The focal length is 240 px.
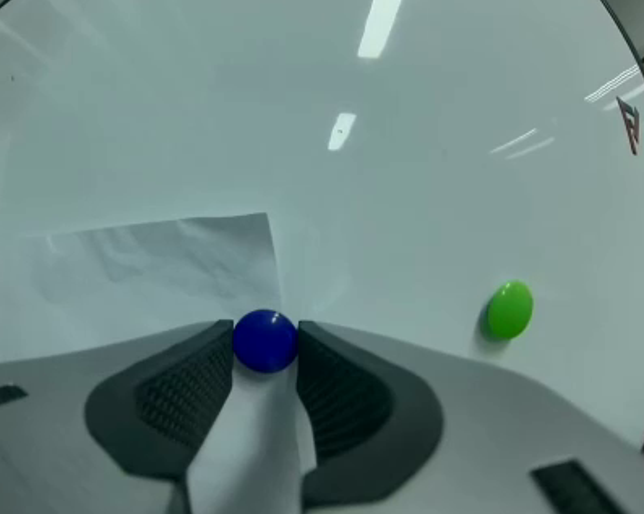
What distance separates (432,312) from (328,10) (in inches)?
7.15

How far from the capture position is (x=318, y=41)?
0.107 meters

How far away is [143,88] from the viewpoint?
0.098 m

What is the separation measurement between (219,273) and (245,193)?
4.0cm

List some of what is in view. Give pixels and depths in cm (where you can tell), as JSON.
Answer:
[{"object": "green magnet", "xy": [508, 310]}, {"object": "blue magnet", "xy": [265, 342], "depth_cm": 11.4}]

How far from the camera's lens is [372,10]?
109 mm

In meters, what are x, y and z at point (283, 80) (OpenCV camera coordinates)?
(-0.017, -0.093, 0.107)

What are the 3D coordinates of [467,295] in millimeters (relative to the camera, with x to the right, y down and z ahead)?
(73, 22, 123)

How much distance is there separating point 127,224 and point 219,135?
0.070m

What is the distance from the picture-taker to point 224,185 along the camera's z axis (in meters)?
0.107

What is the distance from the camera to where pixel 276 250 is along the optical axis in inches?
4.40

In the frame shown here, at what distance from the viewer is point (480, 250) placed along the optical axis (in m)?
0.122

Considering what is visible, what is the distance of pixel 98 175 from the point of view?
99mm

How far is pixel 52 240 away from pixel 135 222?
0.071m

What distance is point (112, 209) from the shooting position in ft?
0.332
